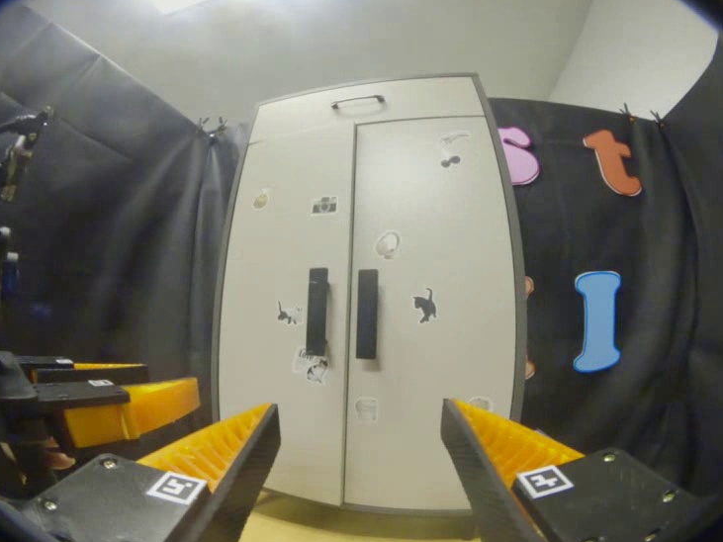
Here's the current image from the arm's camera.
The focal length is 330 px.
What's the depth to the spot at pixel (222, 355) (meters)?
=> 0.466 m
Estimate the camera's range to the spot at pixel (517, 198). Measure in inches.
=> 27.4 in
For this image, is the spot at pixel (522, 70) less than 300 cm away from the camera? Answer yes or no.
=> Yes
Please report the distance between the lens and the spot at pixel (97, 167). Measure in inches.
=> 22.3 in
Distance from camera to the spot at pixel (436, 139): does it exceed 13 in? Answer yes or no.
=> Yes
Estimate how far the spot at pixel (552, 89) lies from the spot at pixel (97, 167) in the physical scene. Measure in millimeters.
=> 2559 mm
